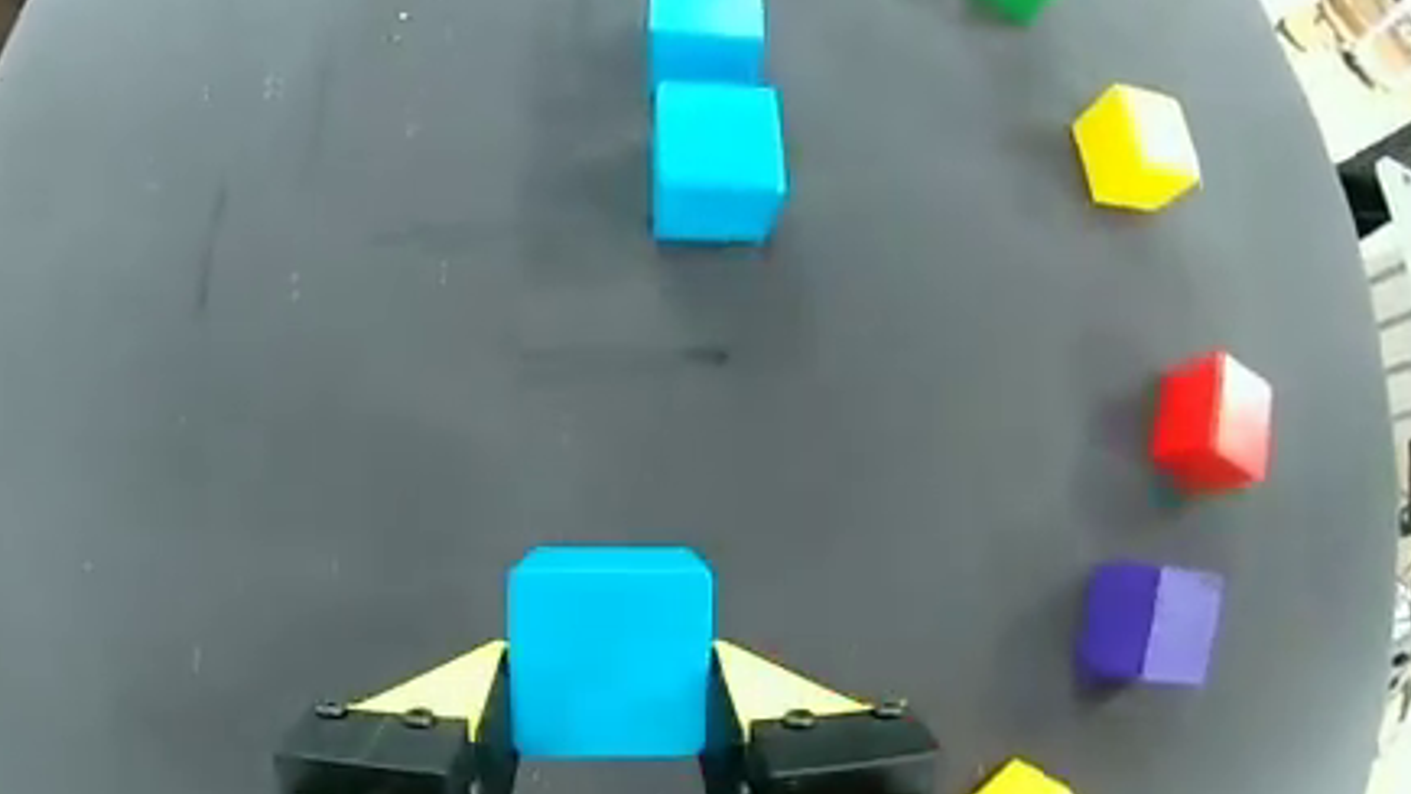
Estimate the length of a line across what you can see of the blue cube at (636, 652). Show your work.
Physical size ≈ 2.9 cm
Edges: (508, 652), (710, 652)
Apparent size = 710 − 508 = 202 px
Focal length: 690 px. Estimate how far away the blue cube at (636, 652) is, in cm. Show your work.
Distance = focal length × physical size ÷ apparent size = 690 × 2.9 ÷ 202 = 9.9 cm
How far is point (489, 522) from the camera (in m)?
0.166
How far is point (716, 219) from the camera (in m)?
0.164
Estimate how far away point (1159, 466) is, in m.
0.161
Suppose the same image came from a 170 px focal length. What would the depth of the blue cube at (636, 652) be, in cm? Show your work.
Distance = focal length × physical size ÷ apparent size = 170 × 2.9 ÷ 202 = 2.4 cm
